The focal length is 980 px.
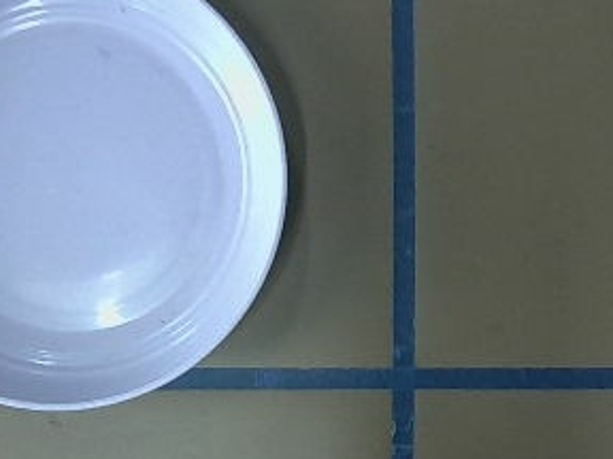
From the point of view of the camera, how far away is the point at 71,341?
0.45 metres

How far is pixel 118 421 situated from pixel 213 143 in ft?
0.44

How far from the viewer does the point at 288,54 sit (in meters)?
0.45

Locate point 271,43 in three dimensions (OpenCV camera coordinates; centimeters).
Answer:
(-1.6, -8.4, 44.6)

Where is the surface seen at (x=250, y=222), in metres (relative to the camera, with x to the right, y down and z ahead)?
(-0.025, -0.003, 0.438)

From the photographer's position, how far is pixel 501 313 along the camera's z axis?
44.3cm

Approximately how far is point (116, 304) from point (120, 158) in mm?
67

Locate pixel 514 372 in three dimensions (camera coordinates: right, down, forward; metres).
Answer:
(0.094, 0.065, 0.443)

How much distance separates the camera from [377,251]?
1.460 ft

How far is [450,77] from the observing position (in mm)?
443

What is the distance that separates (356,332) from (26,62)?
7.55 inches

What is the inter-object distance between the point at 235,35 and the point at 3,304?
0.529 ft

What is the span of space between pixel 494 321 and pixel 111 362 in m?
0.17

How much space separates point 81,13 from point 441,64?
162 millimetres

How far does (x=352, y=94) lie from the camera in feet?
1.46

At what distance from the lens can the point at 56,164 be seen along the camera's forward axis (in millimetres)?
448

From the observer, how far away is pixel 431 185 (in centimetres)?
44.4

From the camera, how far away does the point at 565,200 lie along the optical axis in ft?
1.45
